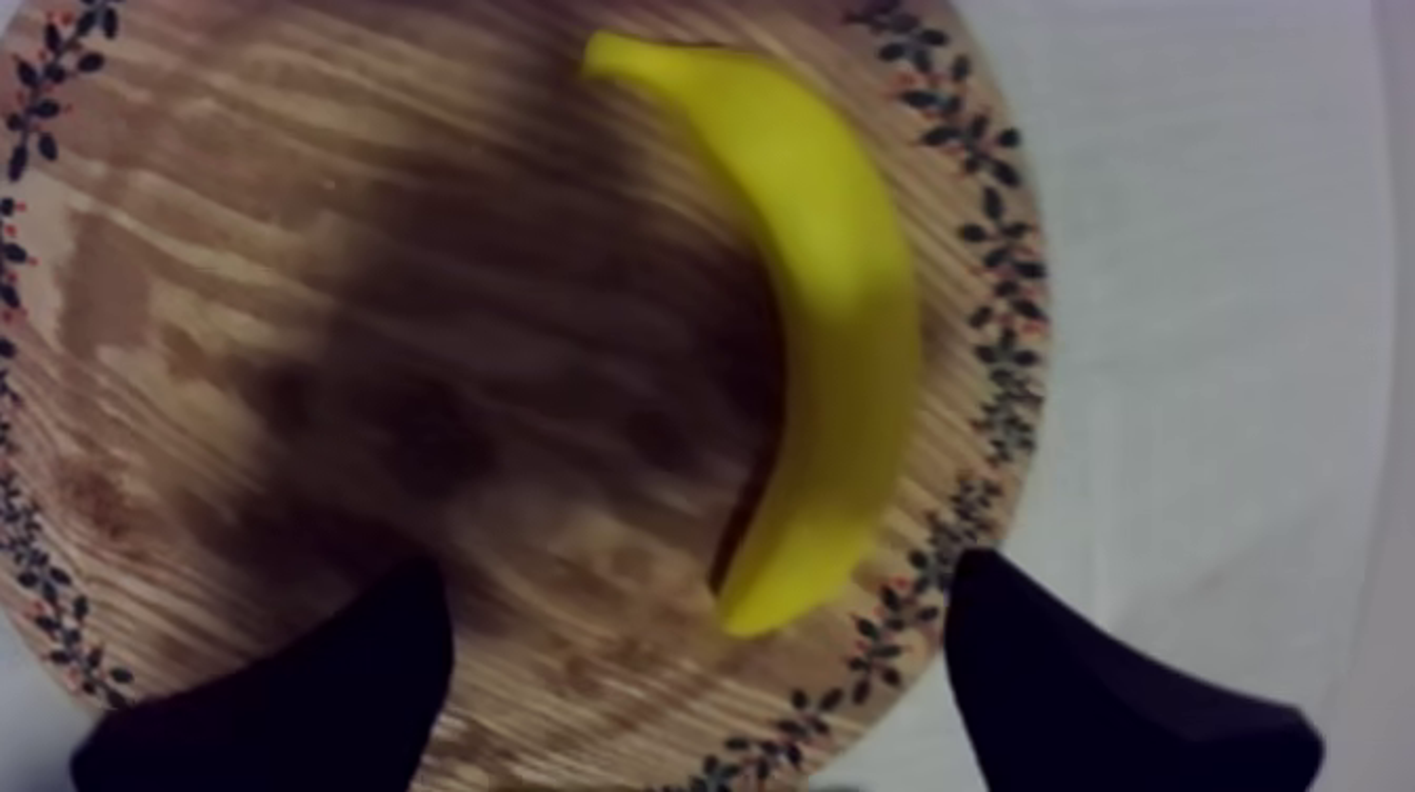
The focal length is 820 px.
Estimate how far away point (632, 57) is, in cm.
16.8
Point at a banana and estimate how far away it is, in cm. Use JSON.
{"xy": [832, 317], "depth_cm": 17.3}
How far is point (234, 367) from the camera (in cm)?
16.9
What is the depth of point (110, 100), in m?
0.141
